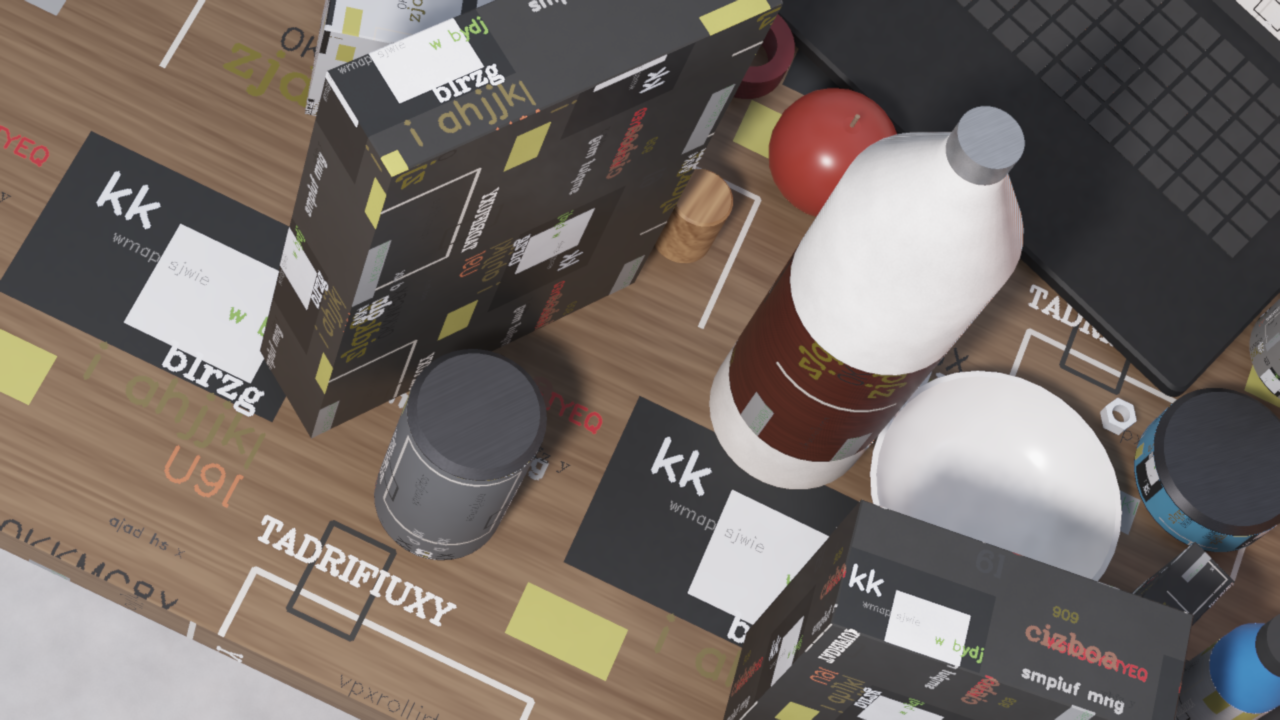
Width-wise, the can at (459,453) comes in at 6.4cm.
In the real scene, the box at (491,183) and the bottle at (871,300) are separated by 18.1cm, point to point.
